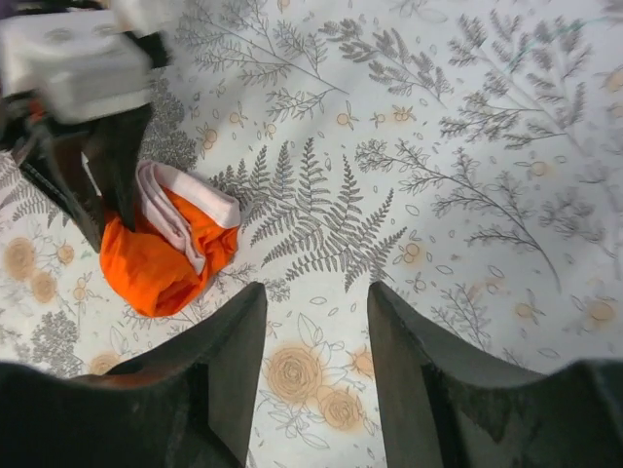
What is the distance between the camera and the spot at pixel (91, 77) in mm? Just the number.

193

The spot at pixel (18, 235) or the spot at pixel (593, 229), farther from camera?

spot at pixel (18, 235)

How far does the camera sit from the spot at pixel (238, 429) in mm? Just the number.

106

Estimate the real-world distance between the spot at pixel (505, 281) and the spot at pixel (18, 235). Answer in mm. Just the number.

426

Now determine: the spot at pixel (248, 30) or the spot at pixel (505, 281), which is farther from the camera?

spot at pixel (248, 30)

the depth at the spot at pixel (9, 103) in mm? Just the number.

227

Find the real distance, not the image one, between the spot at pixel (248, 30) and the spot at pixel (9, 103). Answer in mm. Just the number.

181

